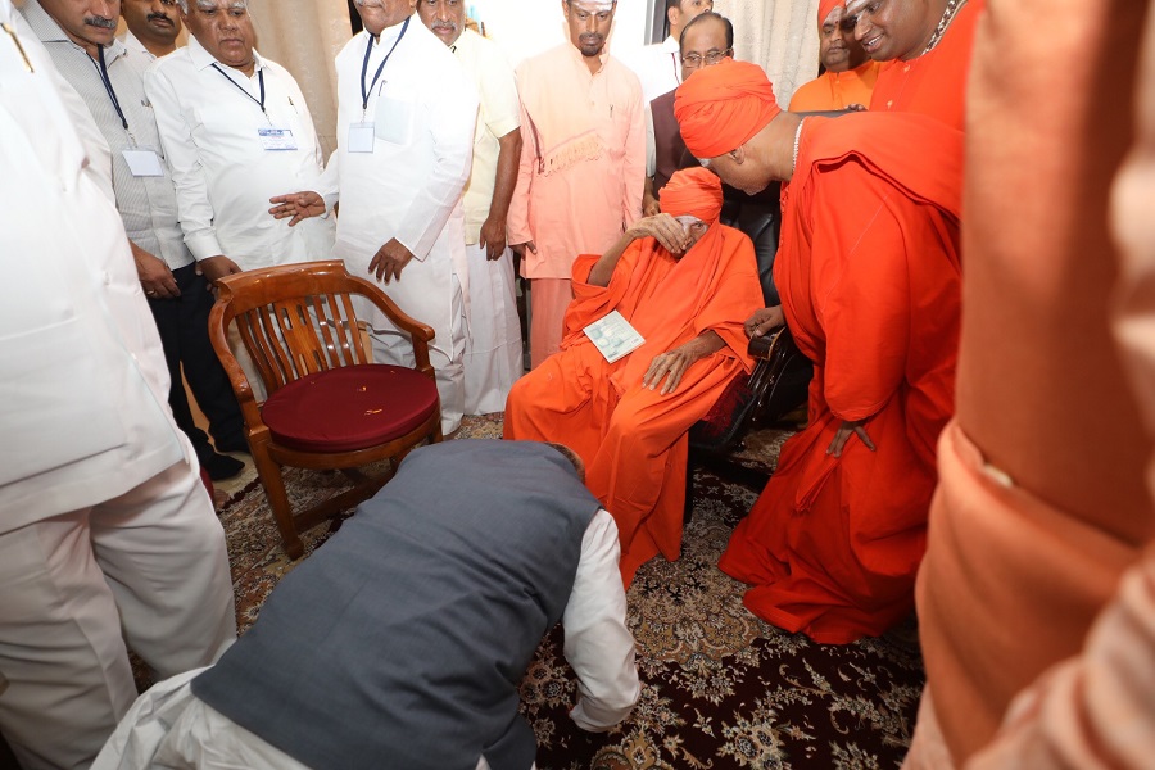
Operator: Estimate the orange head wrap at (724,107)'s real width, not how big it looks in the image.
Robot: about 0.7 ft
Operator: In terms of distance to the camera, which is greater: the red cushion on chair or the white sleeve at (601,633)?
Robot: the red cushion on chair
Operator: How far into the scene is the orange head wrap at (724,107), counting from the camera?
Robot: about 5.3 ft
Operator: What is the maximum extent of the red cushion on chair?
Robot: about 1.6 ft
